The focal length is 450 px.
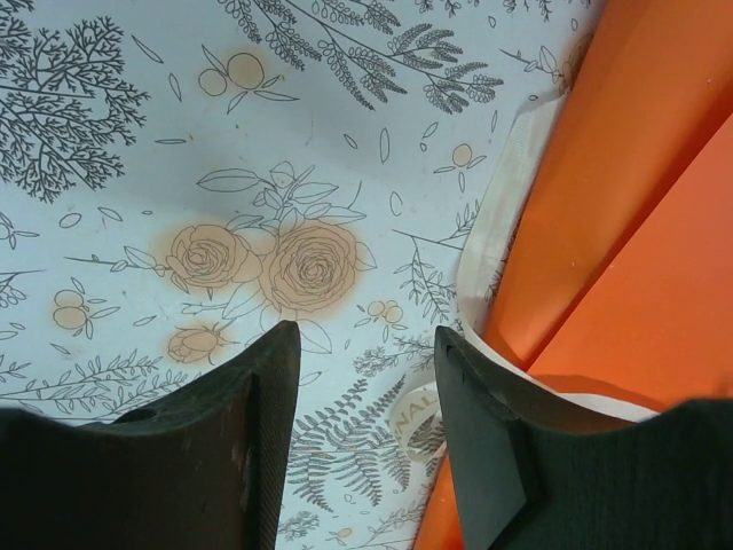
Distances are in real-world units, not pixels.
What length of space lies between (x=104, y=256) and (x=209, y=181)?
0.045m

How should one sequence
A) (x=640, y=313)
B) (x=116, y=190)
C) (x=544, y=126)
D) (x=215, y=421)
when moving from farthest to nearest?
(x=640, y=313), (x=544, y=126), (x=116, y=190), (x=215, y=421)

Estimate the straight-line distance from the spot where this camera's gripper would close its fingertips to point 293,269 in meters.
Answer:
0.049

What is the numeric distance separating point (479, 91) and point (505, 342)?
118 mm

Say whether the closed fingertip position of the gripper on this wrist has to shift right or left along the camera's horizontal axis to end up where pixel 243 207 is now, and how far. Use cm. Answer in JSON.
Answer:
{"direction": "left", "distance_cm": 4.5}

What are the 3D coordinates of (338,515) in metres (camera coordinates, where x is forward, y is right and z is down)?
(0.268, -0.014, 0.144)

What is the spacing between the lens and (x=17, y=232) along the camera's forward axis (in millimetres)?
143

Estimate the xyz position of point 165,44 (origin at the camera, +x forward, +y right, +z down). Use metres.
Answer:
(0.133, -0.059, -0.069)

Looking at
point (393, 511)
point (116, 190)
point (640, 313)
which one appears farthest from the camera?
point (393, 511)

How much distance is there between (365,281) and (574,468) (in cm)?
15.2

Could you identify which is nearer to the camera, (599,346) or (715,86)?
(715,86)

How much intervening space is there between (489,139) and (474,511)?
0.145m

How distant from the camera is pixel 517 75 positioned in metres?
0.176

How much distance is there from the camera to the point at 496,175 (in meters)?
0.194

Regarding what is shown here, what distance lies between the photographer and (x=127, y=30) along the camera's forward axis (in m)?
0.129

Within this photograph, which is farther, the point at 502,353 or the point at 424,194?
the point at 502,353

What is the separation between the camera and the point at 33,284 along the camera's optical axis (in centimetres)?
15.2

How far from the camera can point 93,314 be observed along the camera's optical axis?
0.163 metres

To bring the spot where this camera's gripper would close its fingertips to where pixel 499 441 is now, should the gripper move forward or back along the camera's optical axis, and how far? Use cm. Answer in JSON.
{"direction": "back", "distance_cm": 8.0}

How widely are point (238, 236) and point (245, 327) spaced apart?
0.041 m

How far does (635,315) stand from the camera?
0.690 ft

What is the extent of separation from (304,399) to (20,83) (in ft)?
0.529

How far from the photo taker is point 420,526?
30.2cm

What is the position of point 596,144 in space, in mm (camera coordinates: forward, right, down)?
(179, 94, -53)

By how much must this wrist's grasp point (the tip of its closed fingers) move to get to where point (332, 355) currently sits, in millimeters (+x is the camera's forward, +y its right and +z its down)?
(61, -15, 19)

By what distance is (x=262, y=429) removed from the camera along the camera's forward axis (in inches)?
3.78
